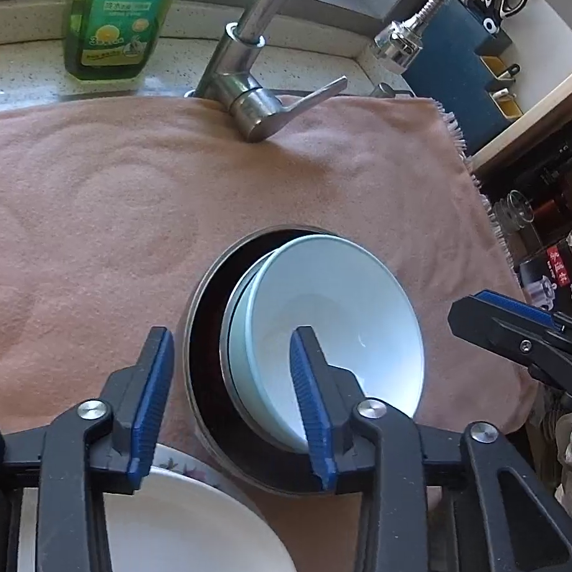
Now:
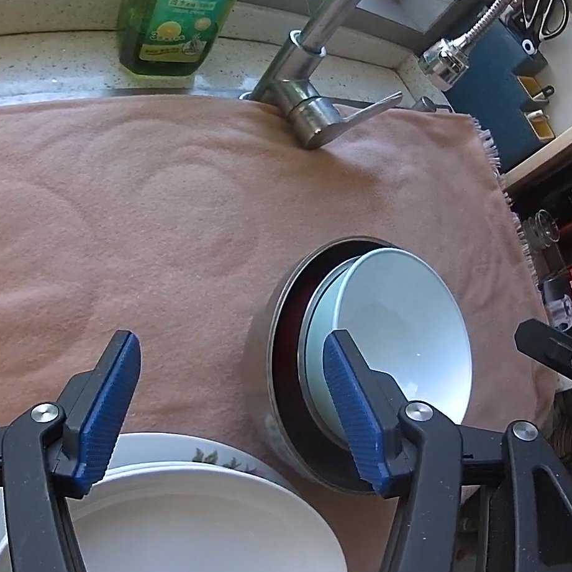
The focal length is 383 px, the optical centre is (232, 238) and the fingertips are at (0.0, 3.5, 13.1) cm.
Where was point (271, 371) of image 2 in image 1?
[188, 369]
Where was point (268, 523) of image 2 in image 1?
[209, 527]
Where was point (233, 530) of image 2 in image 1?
[176, 533]
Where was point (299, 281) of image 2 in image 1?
[219, 274]
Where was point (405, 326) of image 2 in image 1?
[346, 317]
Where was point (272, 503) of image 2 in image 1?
[212, 507]
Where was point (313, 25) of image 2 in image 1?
[249, 16]
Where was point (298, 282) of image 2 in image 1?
[218, 275]
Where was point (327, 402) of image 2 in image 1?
[259, 400]
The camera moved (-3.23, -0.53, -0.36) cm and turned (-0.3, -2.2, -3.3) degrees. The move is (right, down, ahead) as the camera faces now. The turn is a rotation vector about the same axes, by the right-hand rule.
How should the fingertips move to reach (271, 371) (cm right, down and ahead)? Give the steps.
In image 1: (188, 369)
Lens distortion: small
Without the rotation = (188, 369) rotated by (0.3, 2.2, 3.3) degrees = (196, 364)
Shift in x = 196 - 271 = -75 px
Pixels from centre = 196 - 232 = -36 px
Depth = (focal length · move right - pixels from centre · move ahead) / shift = (383 · (-3.23) - (-36) · (-0.36)) / (-75) = (-1237.09 - 12.96) / (-75) = -1250.05 / (-75) = 16.7 cm
Right of the camera ≈ 1.8 cm
Down from the camera ≈ 6.1 cm
Offset = (right, down, depth) - fingertips = (1.8, 6.1, 16.7) - (0.0, 3.5, 13.1) = (1.8, 2.6, 3.6) cm
Is that point where the fingertips would close? no
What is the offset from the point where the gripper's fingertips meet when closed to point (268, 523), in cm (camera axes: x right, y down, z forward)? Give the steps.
In image 1: (209, 527)
Lens distortion: too large to triangulate
Depth by eye ≈ 15.1 cm
Right of the camera ≈ 1.8 cm
Down from the camera ≈ 14.2 cm
Offset = (right, down, depth) - fingertips = (1.8, 14.2, 15.1) - (0.0, 3.5, 13.1) = (1.8, 10.7, 2.0) cm
Is that point where the fingertips would close? no
